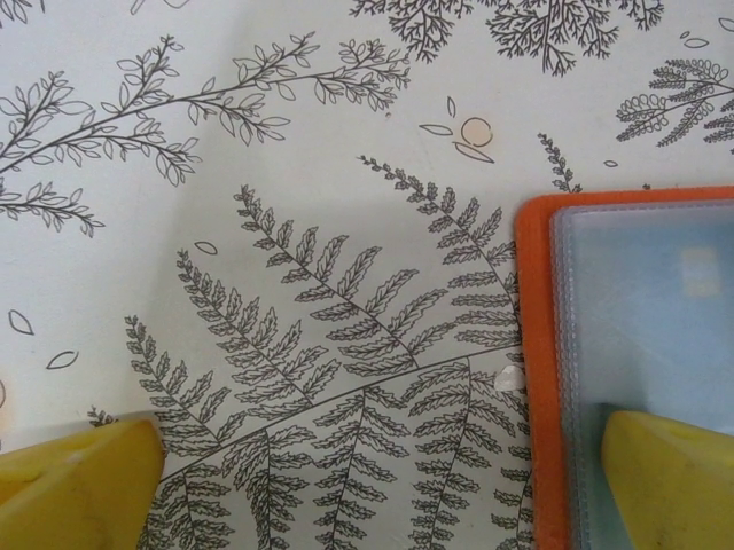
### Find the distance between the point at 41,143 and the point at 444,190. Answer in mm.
It comes to 92 millimetres.

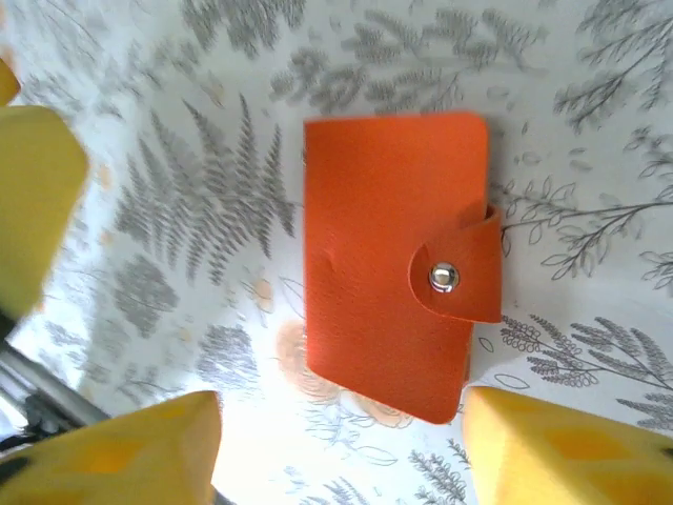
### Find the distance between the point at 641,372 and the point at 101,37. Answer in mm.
It comes to 319 millimetres.

